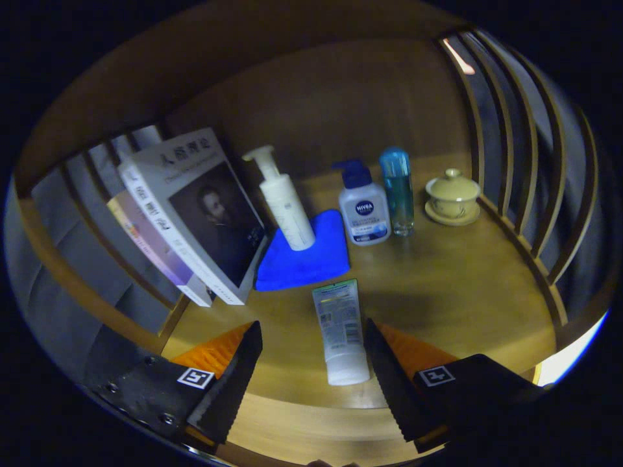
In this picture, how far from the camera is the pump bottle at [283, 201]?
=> That's 0.280 m.
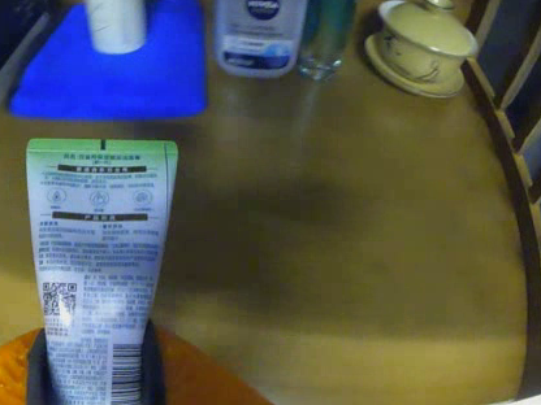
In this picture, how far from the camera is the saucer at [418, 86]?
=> That's 0.323 m.
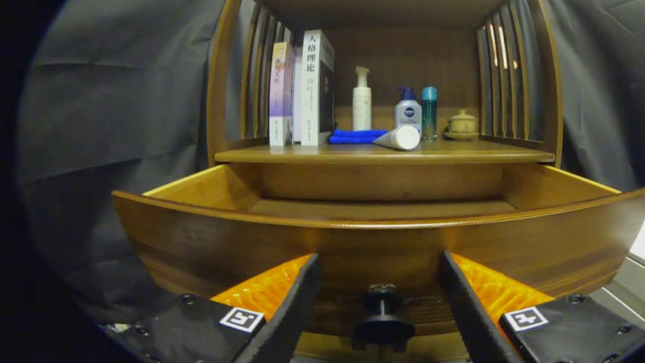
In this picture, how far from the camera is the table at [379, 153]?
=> That's 0.326 m.
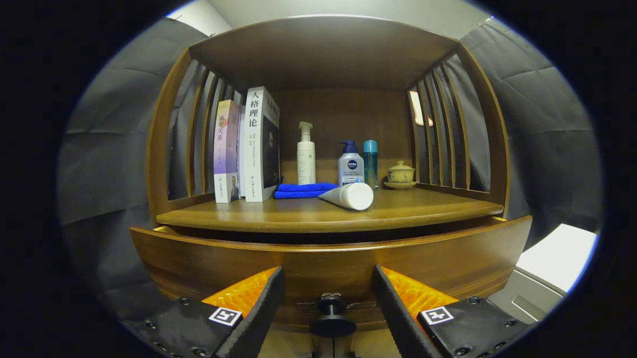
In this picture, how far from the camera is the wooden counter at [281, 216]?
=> That's 0.221 m.
